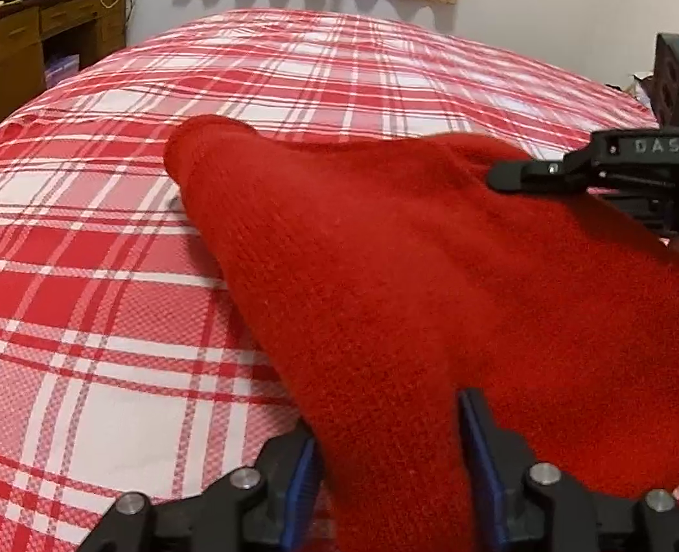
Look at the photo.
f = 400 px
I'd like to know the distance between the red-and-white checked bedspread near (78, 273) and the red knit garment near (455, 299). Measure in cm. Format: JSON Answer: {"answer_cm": 18.4}
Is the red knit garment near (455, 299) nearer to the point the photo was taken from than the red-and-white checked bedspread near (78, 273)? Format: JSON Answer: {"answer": true}
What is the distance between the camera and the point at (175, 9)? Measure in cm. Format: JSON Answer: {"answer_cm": 174.4}
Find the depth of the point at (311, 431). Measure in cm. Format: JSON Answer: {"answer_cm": 9.9}
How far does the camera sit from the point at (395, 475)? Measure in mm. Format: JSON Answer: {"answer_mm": 87}
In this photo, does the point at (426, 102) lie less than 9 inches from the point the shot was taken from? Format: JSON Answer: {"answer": false}
